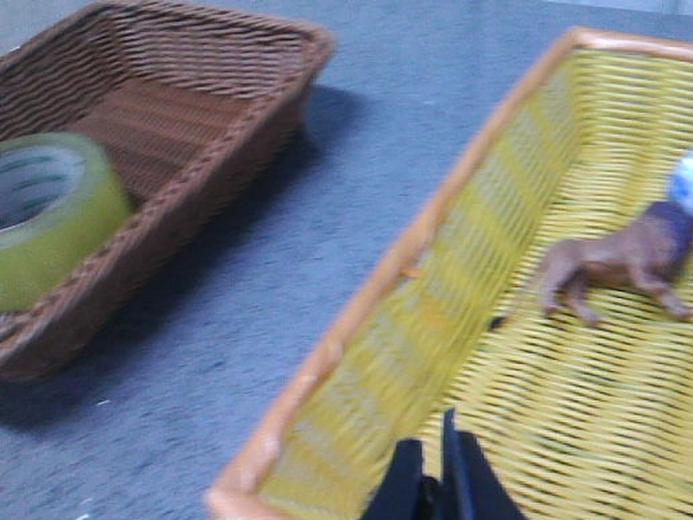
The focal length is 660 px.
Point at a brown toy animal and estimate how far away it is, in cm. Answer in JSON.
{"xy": [646, 251], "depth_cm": 36.5}
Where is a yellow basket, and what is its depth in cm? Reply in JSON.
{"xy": [666, 449], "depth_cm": 31.4}
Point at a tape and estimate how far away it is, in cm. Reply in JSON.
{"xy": [63, 200], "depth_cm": 38.4}
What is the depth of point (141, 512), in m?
0.321
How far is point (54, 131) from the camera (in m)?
0.528
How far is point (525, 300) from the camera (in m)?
0.385
